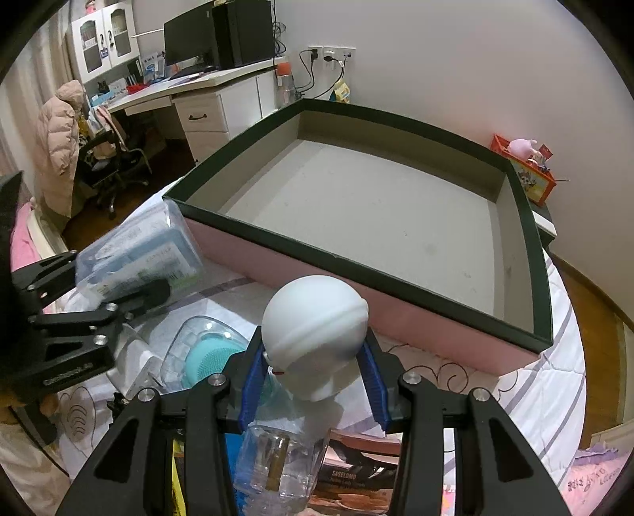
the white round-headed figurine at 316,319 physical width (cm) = 4.0
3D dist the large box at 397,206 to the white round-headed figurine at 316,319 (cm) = 16.8
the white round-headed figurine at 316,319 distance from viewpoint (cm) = 8.3
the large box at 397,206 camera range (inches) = 8.3
